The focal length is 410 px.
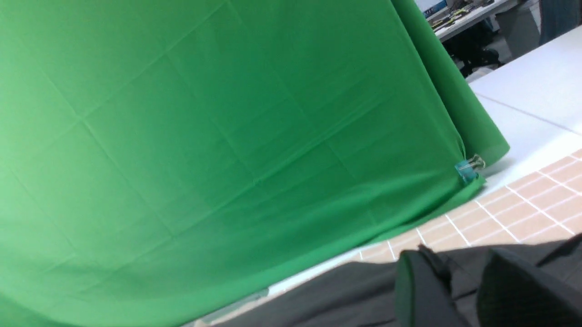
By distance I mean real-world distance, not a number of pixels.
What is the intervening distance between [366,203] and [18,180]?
0.55 m

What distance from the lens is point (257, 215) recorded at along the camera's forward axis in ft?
2.16

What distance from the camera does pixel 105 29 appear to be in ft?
1.86

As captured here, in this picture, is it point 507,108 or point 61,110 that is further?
point 507,108

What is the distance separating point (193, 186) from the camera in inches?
25.20

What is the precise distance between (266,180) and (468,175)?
30.7cm

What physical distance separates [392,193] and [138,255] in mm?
426

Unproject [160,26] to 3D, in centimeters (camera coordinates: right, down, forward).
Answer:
(-18.8, -19.6, 56.0)

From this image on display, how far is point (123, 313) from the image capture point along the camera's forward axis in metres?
0.72

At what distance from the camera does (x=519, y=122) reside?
78.9 cm

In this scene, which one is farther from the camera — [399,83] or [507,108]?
[507,108]

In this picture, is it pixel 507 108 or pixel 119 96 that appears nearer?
pixel 119 96

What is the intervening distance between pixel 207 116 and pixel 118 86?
0.13 m

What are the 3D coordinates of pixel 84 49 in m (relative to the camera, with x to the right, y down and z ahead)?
(-0.300, -0.170, 0.577)

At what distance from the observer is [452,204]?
622 millimetres

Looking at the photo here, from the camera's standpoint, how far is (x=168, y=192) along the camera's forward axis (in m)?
0.65

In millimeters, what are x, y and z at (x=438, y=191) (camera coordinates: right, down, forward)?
(211, 31, 629)

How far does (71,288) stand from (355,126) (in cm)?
55.9

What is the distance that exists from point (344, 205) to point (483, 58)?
2.16m

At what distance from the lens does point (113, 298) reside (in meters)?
0.72

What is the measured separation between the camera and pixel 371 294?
529 millimetres
